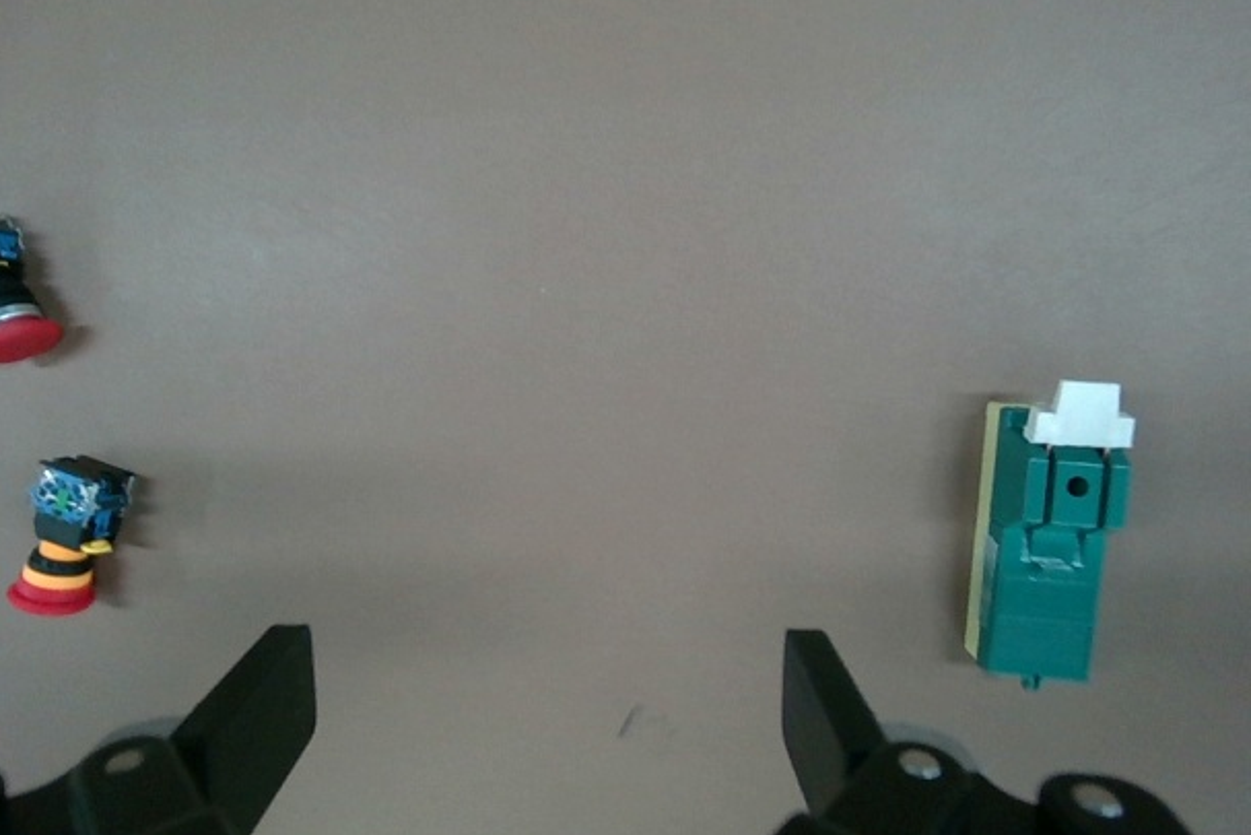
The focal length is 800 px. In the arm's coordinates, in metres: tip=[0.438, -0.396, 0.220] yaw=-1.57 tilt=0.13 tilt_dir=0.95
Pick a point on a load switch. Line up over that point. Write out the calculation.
Load switch: pixel (1047, 543)
Spot straight below the gripper: (628, 492)
Gap right in the picture ≈ 0.183 m
Gap up in the picture ≈ -0.017 m
Picture right, in the arm's axes = (cos(yaw), sin(yaw)) = (cos(-1.57), sin(-1.57)) = (0.001, -1.000)
Picture up, in the arm's axes = (-sin(yaw), cos(yaw)) = (1.000, 0.001)
Move = gap right · picture right + gap up · picture up = 0.183 · (0.001, -1.000) + (-0.017) · (1.000, 0.001) = (-0.017, -0.183) m
Goal = tip + move = (0.438, -0.396) + (-0.017, -0.183) = (0.421, -0.579) m
Distance to move = √((-0.017)² + (-0.183)²) = 0.184 m
Lined up already (within 0.02 m)? 0.184 ≥ 0.02, so no
